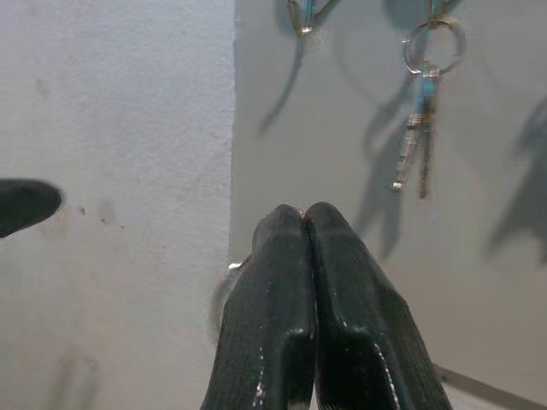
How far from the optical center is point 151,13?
213 millimetres

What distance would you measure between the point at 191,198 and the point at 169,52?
9.2 cm

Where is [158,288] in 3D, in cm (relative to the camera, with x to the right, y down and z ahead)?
(-9.2, 6.7, 27.4)

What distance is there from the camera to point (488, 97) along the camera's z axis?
12.7 centimetres

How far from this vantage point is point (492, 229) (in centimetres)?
13.5

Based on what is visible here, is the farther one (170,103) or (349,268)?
(170,103)

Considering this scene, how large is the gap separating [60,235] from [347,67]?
1.063 ft

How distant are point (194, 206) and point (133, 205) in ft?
0.219

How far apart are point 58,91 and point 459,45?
300 mm

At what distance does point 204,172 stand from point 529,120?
165 millimetres

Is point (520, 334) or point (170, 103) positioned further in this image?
point (170, 103)

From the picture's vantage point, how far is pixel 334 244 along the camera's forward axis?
73 millimetres

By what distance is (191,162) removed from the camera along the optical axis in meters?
0.223

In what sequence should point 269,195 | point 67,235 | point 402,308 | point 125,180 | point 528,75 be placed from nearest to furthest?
1. point 402,308
2. point 528,75
3. point 269,195
4. point 125,180
5. point 67,235

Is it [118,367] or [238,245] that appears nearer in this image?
[238,245]

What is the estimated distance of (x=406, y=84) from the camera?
0.141 meters

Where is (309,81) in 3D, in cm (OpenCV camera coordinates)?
(1.7, -5.8, 16.4)

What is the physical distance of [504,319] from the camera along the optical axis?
5.54 inches

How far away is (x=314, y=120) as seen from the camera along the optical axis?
16.7cm

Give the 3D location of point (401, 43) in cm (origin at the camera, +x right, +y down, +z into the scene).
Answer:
(5.1, -6.5, 13.9)

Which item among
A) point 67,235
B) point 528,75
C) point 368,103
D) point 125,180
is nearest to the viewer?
point 528,75

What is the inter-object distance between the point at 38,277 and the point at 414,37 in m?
0.441

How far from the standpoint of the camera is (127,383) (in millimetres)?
338
